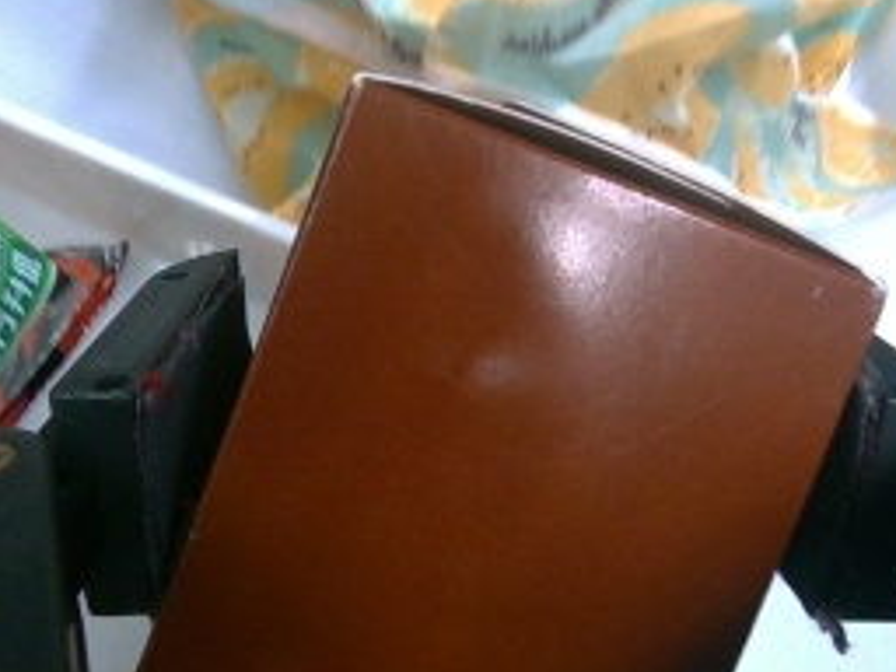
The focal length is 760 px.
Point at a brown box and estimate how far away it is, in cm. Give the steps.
Position in the image: (533, 407)
Endpoints: (251, 383), (770, 573)
Size in pixels = √((770 - 251)² + (573 - 383)²) = 553 px
Physical size ≈ 5.2 cm
Distance = focal length · physical size / size in pixels = 760 · 5.2 / 553 = 7.1 cm
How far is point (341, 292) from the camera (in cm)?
6.8
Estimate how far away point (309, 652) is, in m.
0.071
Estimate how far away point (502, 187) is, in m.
0.066
